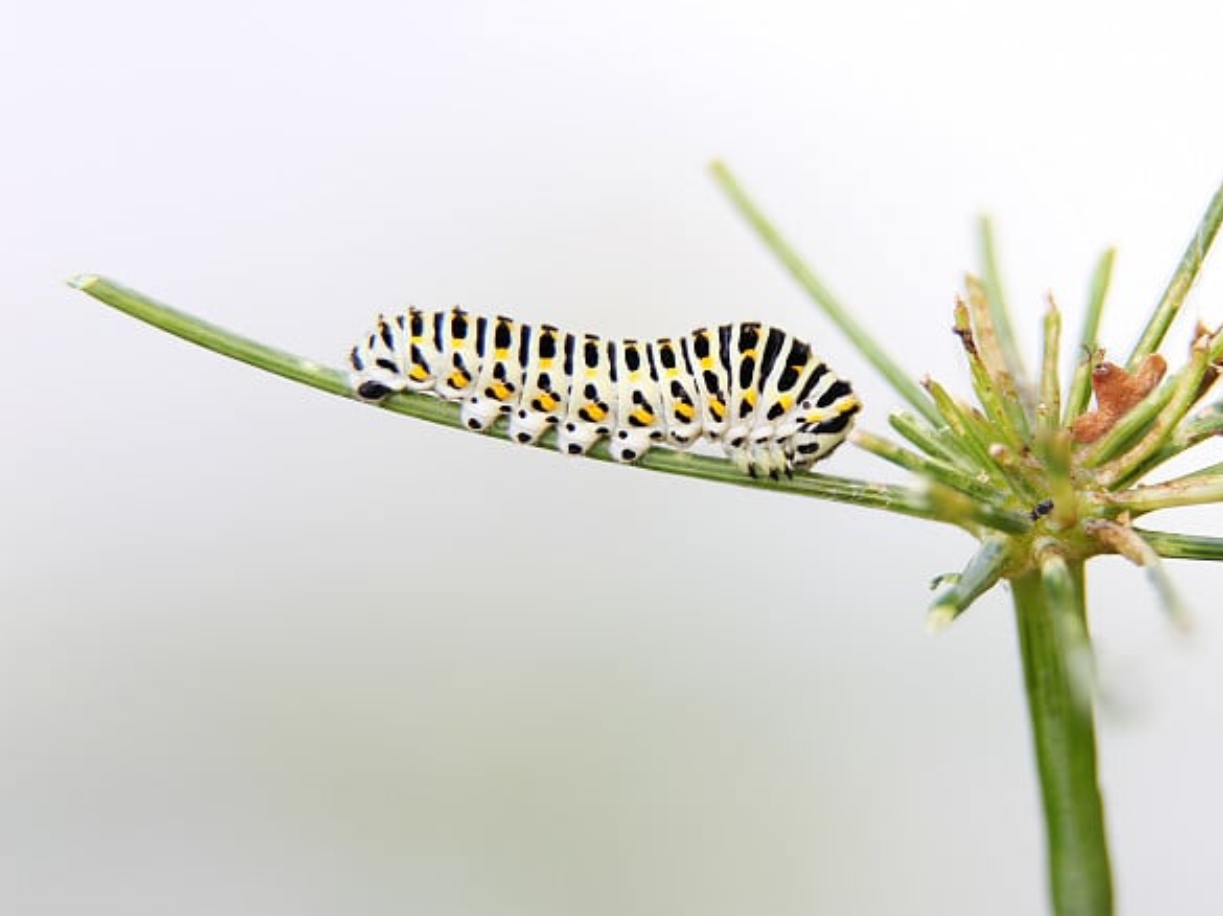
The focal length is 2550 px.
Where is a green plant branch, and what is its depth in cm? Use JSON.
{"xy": [446, 417], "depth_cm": 12.5}
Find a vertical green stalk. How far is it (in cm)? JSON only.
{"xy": [1065, 747], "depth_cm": 11.1}
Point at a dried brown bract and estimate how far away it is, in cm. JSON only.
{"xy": [1117, 396], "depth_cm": 12.0}
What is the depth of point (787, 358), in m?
0.15
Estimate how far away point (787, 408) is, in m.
0.15
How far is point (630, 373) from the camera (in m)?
0.15
